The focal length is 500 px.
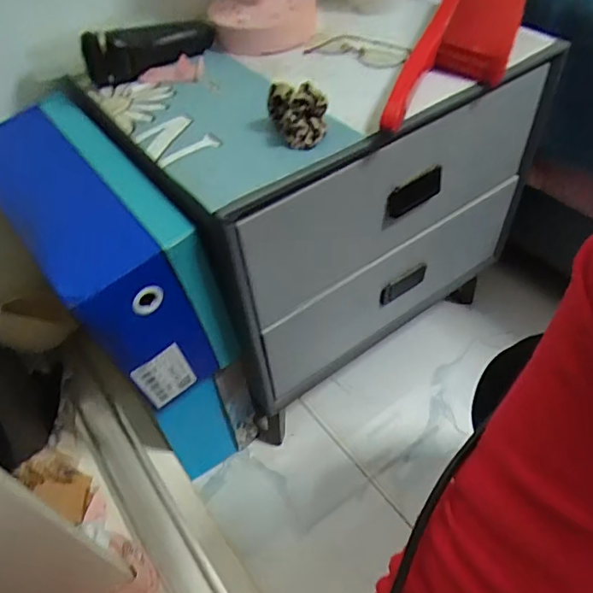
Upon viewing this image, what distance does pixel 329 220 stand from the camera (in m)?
0.51

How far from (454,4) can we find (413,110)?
212 mm

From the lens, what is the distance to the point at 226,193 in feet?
1.62

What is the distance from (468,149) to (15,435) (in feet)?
2.10

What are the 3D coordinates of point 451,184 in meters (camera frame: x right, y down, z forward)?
(0.186, -0.135, 0.600)

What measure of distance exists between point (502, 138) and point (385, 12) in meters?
0.21

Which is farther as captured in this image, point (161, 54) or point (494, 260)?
point (494, 260)

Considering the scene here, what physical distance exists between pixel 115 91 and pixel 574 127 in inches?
22.09

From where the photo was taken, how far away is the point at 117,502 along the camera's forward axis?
0.62 m

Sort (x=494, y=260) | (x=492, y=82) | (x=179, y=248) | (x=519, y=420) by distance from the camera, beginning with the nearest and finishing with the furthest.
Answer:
1. (x=519, y=420)
2. (x=179, y=248)
3. (x=492, y=82)
4. (x=494, y=260)

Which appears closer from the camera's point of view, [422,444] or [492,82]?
[492,82]

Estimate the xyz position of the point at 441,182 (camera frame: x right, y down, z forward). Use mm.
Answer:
(168, -132, 580)

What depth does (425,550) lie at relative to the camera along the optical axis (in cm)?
24.4

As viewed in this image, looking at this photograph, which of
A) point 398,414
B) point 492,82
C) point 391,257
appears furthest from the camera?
point 398,414

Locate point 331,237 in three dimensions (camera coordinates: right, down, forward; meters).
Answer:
(0.036, -0.063, 0.528)

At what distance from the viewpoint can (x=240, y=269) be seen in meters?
0.47

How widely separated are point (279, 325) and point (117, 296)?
189mm

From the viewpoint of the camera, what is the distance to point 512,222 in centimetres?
77.1

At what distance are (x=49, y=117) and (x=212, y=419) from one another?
448 millimetres

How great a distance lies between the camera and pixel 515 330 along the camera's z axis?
2.955ft

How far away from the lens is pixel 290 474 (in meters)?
0.75

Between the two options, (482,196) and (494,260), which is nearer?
(482,196)

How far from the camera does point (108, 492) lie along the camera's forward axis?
0.62m
